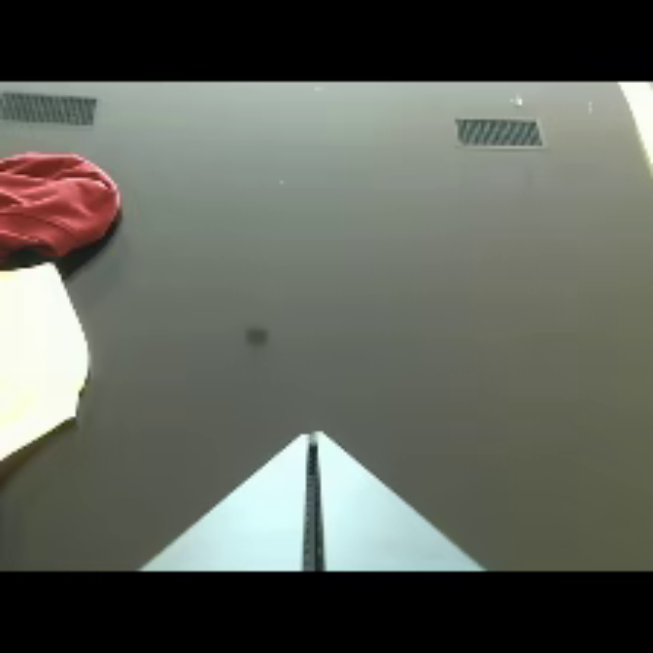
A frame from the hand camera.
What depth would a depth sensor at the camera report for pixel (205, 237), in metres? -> Around 0.711 m
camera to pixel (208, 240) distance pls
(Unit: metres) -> Around 0.709 m
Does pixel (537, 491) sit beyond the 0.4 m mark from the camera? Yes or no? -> Yes
